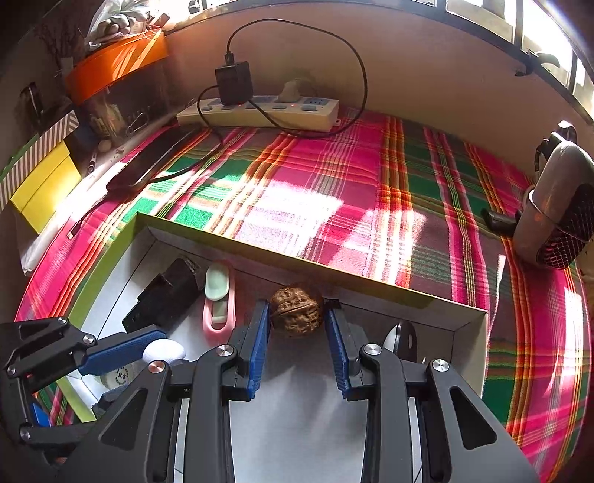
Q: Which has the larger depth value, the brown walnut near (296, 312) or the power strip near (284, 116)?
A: The power strip is the more distant one.
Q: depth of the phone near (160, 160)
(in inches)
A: Around 9.1 inches.
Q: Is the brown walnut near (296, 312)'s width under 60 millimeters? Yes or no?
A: yes
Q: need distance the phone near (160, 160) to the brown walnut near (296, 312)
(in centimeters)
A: Around 25.1 centimeters, point to point.
